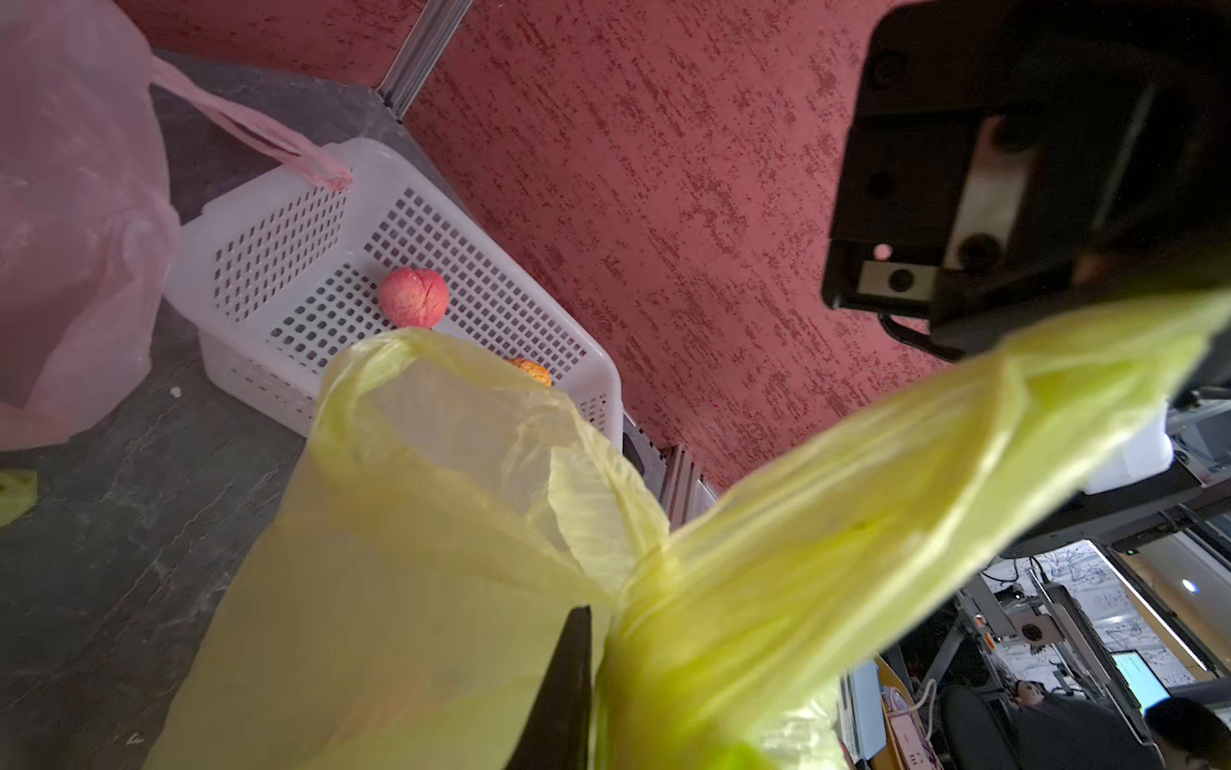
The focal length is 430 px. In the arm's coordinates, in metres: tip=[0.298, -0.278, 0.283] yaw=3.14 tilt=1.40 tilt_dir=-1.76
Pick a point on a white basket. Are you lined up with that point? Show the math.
White basket: pixel (292, 249)
Going straight down, the gripper lands: below the picture
Offset right in the picture ≈ -0.135 m
Offset up in the picture ≈ 0.288 m
Picture right, in the arm's axes = (cos(yaw), sin(yaw)) = (cos(3.14), sin(3.14)) = (-1.000, 0.002)
Picture up, in the arm's axes = (-sin(yaw), cos(yaw)) = (-0.002, -1.000)
Move = offset right × picture right + offset up × picture up = -0.135 × (-1.000, 0.002) + 0.288 × (-0.002, -1.000) = (0.134, -0.288) m
Target = tip + move = (0.298, -0.278) + (0.134, -0.288) = (0.432, -0.566) m
Distance to move = √(0.134² + (-0.288)²) = 0.318 m
Lined up (within 0.02 m)? 0.318 ≥ 0.02, so no
